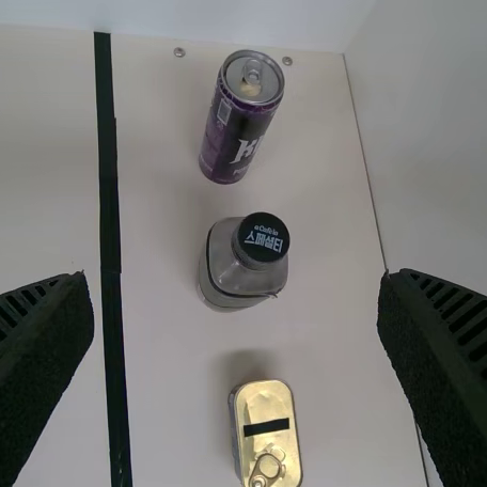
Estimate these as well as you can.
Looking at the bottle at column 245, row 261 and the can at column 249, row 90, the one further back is the can.
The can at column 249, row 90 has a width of 6 centimeters.
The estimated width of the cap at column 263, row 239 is 4 centimeters.
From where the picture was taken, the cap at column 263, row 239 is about 30 centimeters away.
